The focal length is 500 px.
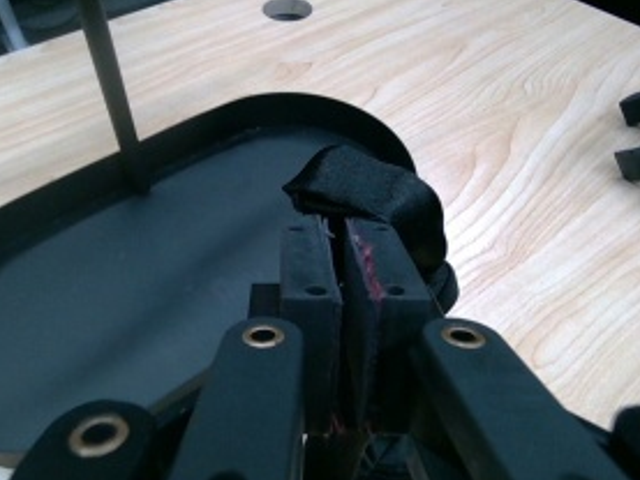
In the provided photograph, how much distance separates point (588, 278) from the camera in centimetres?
30.6

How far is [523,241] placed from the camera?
0.320 metres

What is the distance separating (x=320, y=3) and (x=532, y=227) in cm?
31.5

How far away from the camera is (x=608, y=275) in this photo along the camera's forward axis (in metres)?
0.308

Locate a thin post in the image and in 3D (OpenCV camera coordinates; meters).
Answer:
(105, 65), at (-0.107, -0.087, 0.239)

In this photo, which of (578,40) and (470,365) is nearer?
(470,365)

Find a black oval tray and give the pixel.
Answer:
(82, 298)

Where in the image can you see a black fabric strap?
(368,190)

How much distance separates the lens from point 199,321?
0.870 feet

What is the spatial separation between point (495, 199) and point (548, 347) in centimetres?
10.7

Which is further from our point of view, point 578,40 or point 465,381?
point 578,40

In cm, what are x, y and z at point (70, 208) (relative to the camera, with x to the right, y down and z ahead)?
(-15.4, -1.9, 29.7)

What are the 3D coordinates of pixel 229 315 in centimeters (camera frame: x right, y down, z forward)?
(-4.9, 4.1, 26.9)

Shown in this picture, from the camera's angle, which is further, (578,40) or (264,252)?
(578,40)

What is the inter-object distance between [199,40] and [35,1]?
1.703 m

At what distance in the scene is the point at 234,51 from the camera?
1.421ft

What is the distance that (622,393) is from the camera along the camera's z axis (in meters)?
0.262

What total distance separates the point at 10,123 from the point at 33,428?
242 mm

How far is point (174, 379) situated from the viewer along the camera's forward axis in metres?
0.245

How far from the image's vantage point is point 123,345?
0.832ft
